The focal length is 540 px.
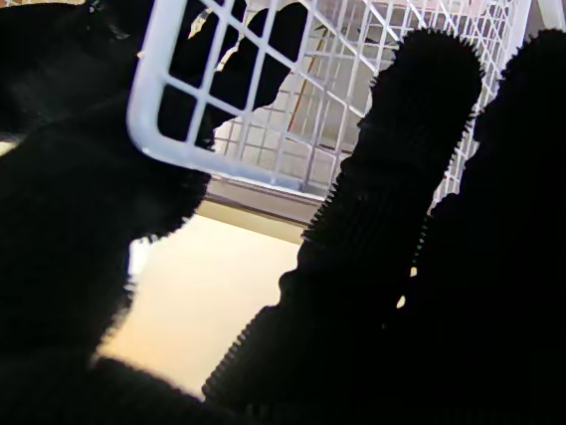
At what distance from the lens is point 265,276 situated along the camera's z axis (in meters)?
0.545

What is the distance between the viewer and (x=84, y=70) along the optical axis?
21.9cm

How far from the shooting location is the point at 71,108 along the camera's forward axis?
9.12 inches

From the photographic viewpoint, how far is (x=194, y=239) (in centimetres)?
59.9

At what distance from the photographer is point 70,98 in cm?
22.8

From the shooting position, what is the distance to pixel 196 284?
0.586m

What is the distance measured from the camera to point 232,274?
22.28 inches

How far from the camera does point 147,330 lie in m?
0.609

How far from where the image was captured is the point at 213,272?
0.578 m
